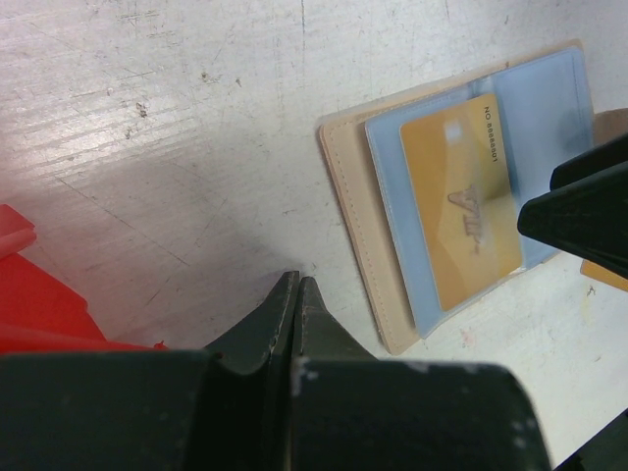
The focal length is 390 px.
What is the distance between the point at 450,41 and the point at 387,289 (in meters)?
0.11

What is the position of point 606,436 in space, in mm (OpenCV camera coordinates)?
(208, 138, 270)

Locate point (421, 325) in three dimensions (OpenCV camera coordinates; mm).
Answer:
(50, 39, 176)

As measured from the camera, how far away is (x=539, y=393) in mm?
228

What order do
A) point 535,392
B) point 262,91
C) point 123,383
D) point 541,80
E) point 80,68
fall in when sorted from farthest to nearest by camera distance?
1. point 535,392
2. point 541,80
3. point 262,91
4. point 80,68
5. point 123,383

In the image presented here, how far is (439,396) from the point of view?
0.102 feet

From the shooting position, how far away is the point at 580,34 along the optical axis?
198 mm

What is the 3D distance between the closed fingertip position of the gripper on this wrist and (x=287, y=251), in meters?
0.01

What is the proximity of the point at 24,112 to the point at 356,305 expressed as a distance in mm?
134

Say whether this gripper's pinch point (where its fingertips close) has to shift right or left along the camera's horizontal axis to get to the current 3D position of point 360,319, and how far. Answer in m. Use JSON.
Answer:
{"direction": "right", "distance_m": 0.026}

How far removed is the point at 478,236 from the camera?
0.18 metres

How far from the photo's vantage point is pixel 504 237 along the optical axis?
186 mm

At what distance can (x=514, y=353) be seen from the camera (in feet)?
0.70

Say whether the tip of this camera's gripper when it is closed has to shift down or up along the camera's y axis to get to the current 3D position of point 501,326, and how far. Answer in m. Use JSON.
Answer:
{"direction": "down", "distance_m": 0.029}

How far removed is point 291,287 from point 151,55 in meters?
0.09

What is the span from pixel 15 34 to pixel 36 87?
14mm

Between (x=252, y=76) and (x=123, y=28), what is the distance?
1.65 inches

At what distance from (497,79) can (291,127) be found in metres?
0.10

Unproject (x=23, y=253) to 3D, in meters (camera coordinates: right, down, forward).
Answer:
(-0.087, 0.004, 0.115)

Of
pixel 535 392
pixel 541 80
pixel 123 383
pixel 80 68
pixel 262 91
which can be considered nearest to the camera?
pixel 123 383

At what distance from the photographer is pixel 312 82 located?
0.474 ft

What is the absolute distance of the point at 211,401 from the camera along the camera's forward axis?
3.9 cm

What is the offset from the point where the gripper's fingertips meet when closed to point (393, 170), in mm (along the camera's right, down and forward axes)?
(38, -45, 7)

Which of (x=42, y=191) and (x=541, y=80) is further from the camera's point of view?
(x=541, y=80)

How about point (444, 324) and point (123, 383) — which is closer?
point (123, 383)

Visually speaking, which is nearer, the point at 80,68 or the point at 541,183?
the point at 80,68

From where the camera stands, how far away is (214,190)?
0.14m
